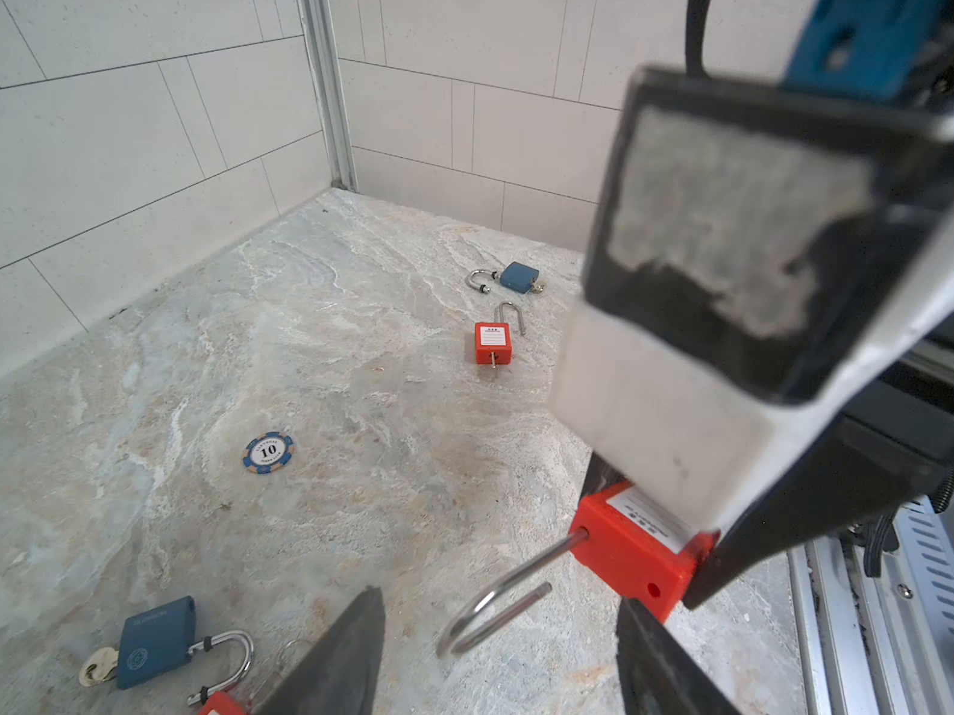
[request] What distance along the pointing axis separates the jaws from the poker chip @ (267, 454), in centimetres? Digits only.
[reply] 22.8
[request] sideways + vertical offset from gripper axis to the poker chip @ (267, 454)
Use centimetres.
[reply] left: 19.7, down: 12.5
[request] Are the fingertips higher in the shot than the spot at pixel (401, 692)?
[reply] yes
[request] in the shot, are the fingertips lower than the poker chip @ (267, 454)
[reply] yes
